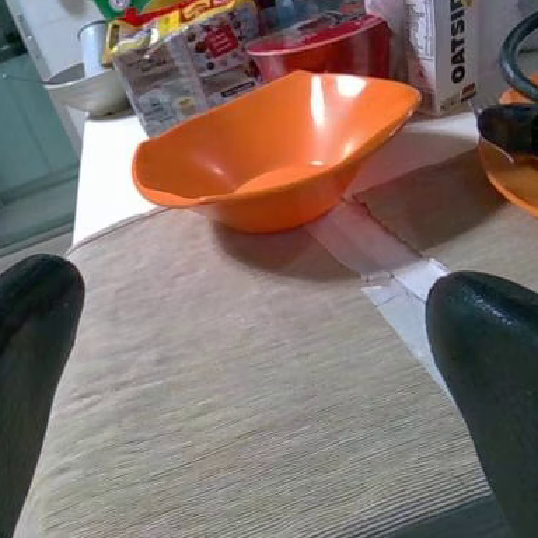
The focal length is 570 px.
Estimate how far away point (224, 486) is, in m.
0.226
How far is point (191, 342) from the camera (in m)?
0.311
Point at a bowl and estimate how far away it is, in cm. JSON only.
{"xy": [275, 152], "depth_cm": 45.8}
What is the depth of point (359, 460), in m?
0.218
